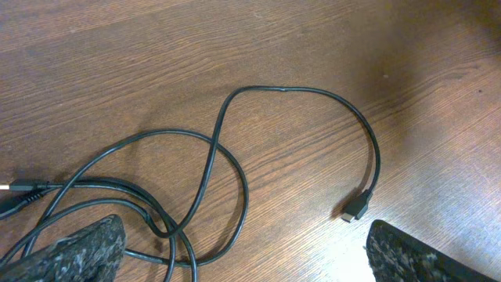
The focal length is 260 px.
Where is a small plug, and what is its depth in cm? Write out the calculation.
Location: (355, 208)
Opposite edges: (344, 220), (371, 193)
Size in pixels = sqrt((371 - 344)^2 + (220 - 193)^2) = 38 px
Real size: about 4.8 cm
Distance = focal length * real size / size in pixels = 260 * 4.8 / 38 = 32.8 cm
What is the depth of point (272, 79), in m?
0.34
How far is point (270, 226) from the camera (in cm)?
28.7
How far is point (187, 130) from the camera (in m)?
0.30
